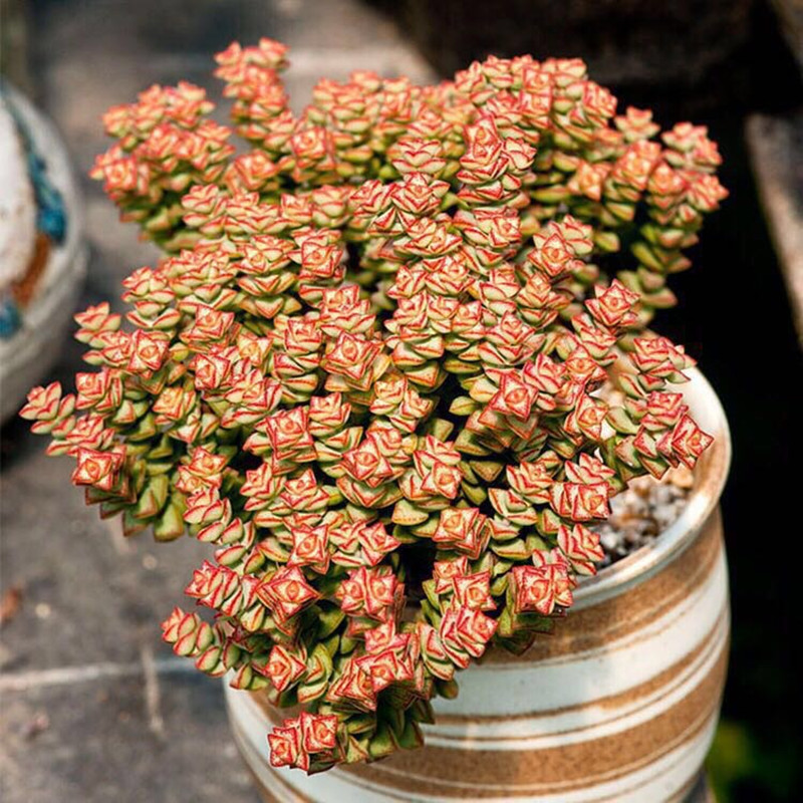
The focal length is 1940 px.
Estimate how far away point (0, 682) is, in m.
0.68
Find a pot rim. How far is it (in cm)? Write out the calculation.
Location: (689, 513)
Edges: (590, 605), (723, 411)
Size in the image = √((723 − 590)² + (605 − 411)²) = 235 px
True size ≈ 6.3 cm
Distance from the camera = focal length × true size ÷ size in the image = 1940 × 6.3 ÷ 235 = 52.0 cm
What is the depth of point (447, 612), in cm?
45.2
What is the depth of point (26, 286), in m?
0.72
